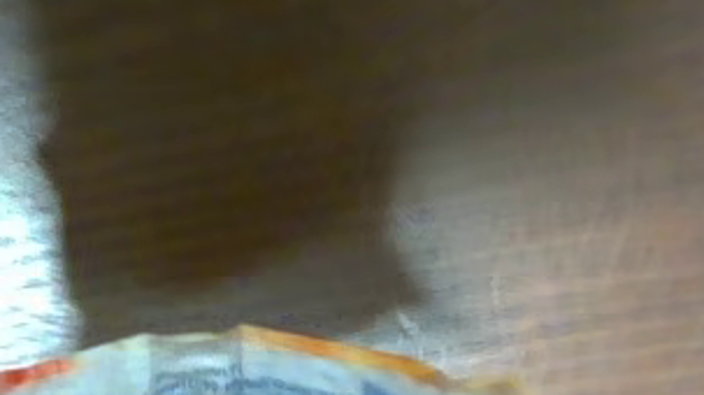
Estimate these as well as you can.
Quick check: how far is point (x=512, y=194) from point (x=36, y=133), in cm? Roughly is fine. 7 cm
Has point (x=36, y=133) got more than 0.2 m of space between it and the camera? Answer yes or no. no
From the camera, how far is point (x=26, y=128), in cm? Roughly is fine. 10 cm
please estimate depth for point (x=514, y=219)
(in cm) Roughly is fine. 12 cm
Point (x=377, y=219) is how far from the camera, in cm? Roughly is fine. 11 cm
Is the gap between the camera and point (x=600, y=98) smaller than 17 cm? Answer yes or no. yes
